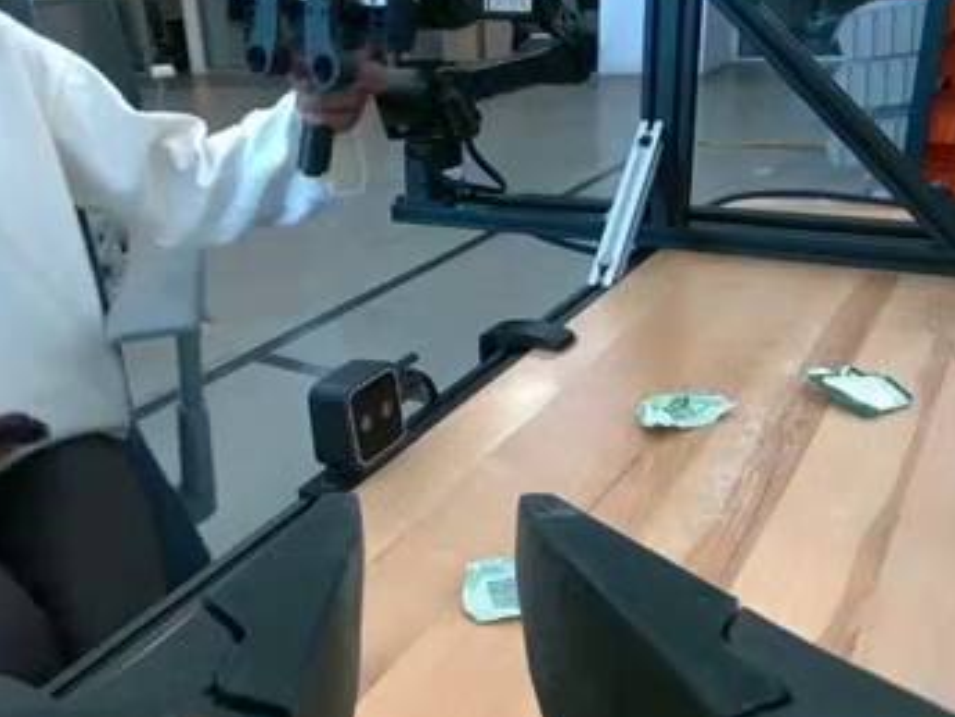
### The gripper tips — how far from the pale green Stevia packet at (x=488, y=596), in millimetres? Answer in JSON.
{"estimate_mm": 266}

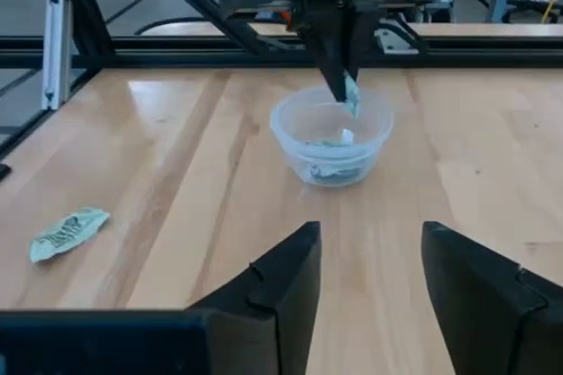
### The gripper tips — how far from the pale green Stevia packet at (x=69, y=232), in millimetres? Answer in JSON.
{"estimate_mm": 269}

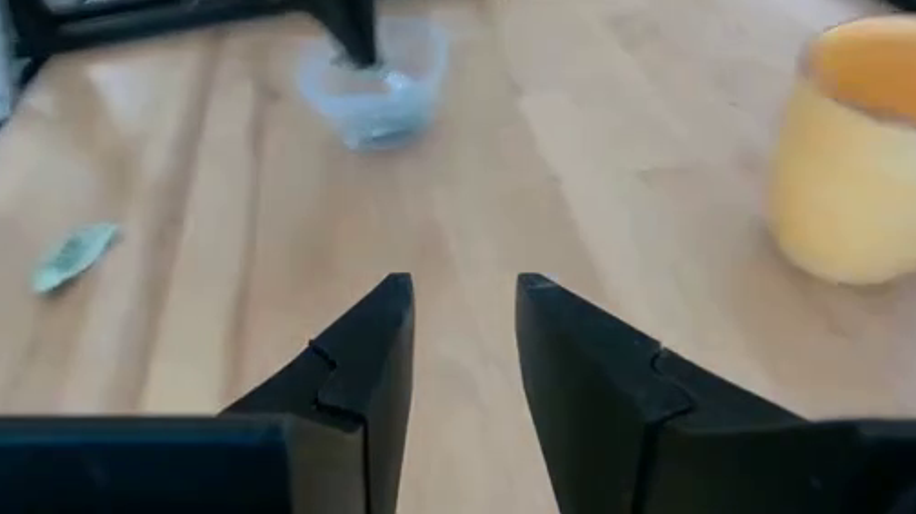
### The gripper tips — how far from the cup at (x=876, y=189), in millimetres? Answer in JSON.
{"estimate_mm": 214}

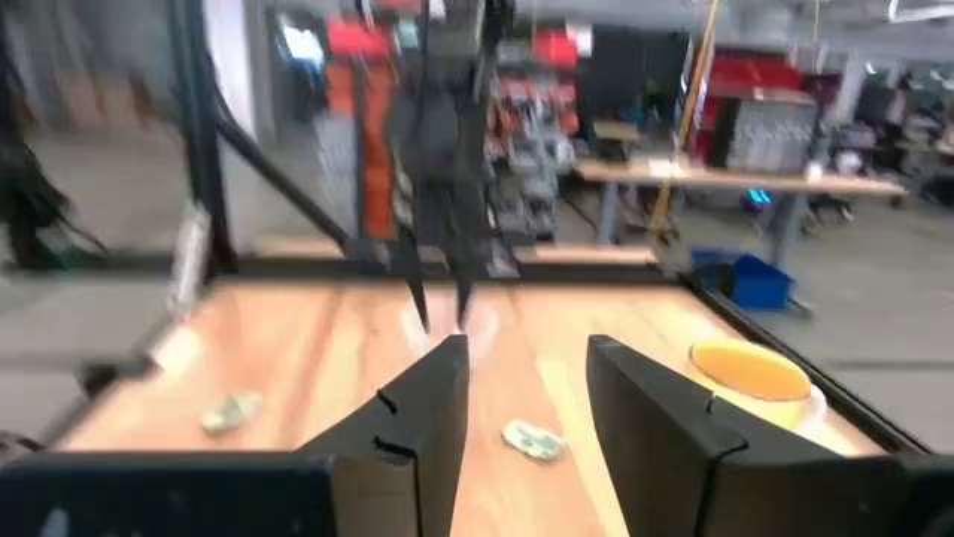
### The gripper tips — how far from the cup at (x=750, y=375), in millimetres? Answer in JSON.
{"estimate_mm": 364}

